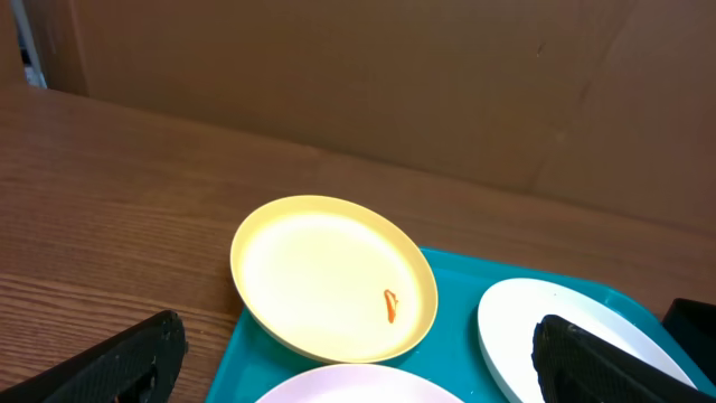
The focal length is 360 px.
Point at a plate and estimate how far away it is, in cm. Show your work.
Pixel: (333, 279)
Edges: (234, 279), (433, 279)
Size in the image = 433 - 234 = 199 px
Actual size ≈ 17.7 cm
Depth = focal length * actual size / size in the image = 360 * 17.7 / 199 = 32.0 cm
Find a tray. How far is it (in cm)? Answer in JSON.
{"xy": [260, 363], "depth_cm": 25.8}
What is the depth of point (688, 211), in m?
0.655
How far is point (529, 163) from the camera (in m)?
0.617
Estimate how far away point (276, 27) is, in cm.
52.1
